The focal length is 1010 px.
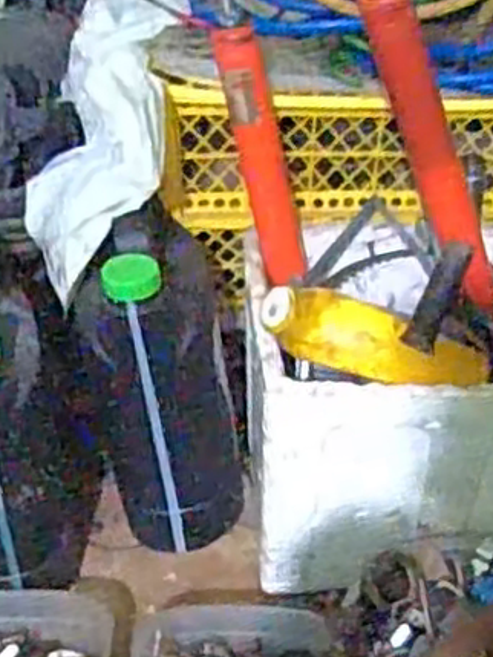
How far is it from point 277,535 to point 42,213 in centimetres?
34.5

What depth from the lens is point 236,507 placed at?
998 millimetres

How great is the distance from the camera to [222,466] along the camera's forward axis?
3.204 feet

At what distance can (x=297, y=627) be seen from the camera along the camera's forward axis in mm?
851

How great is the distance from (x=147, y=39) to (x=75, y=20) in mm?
128

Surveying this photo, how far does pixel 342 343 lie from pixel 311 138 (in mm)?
232

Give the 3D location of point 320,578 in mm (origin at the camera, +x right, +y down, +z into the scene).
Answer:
(68, 230, 915)

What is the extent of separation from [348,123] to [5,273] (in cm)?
32.6

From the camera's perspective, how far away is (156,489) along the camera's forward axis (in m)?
0.951

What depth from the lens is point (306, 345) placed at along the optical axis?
791 millimetres

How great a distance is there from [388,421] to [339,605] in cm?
17.4

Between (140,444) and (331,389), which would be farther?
(140,444)

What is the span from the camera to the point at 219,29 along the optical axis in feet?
2.734

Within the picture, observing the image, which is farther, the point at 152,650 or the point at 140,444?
the point at 140,444

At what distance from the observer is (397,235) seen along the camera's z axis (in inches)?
37.19

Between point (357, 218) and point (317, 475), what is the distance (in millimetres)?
256

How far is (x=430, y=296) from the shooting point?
29.26 inches

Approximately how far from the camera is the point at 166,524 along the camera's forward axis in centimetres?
96.1

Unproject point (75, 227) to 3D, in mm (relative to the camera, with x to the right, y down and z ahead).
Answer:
(-138, -81, 864)

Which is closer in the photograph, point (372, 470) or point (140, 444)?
point (372, 470)

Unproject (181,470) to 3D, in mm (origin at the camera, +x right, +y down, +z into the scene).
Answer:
(-61, 135, 960)
